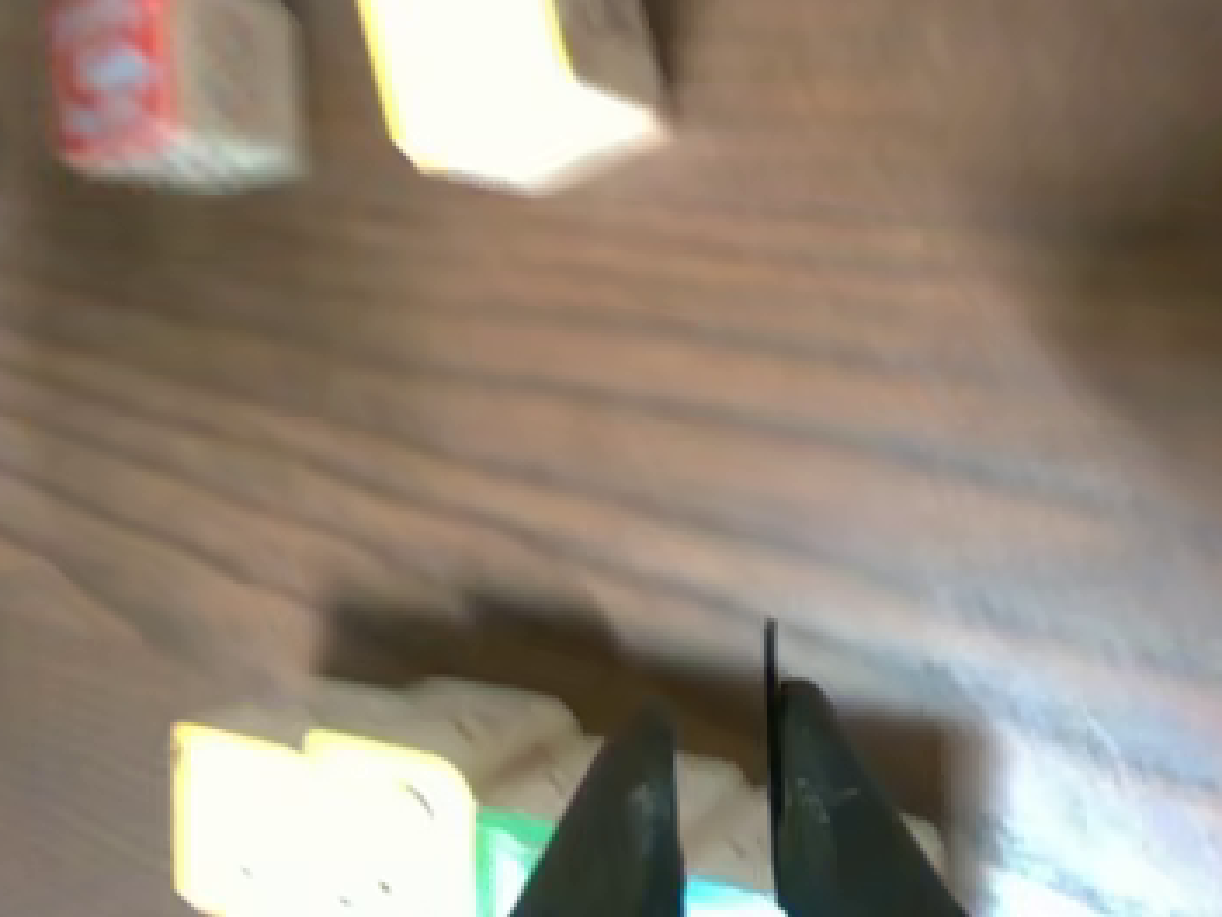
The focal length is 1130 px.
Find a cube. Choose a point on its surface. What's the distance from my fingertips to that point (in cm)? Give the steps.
Where the fingertips would meet: at (684, 783), depth ~ 9.5 cm
Cube: at (168, 43), depth ~ 18.6 cm
Ahead = object depth - fingertip depth = 18.6 - 9.5 = 9.1 cm
Right of the fingertips ~ -8.6 cm
Down from the fingertips ~ -8.9 cm
Straight-line distance = sqrt(ahead**2 + right**2 + down**2) = sqrt(9.1**2 + (-8.6)**2 + (-8.9)**2) = 15.4 cm
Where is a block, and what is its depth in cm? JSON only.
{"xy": [508, 39], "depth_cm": 15.4}
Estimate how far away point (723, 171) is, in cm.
17.3
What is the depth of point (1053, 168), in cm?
15.1
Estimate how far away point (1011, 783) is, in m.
0.154
